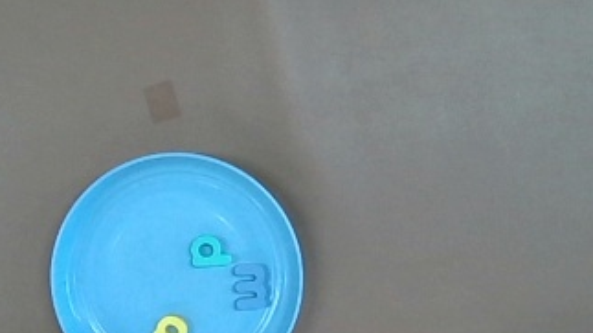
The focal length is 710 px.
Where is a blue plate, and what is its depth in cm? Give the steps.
Pixel: (179, 260)
Edge pixels: (52, 277), (302, 277)
Apparent span = 302 - 52 = 250 px
Real span ~ 19.7 cm
Depth = focal length * real span / apparent span = 710 * 19.7 / 250 = 55.9 cm
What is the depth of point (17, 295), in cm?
58.6
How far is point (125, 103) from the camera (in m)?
0.573
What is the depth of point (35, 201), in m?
0.580
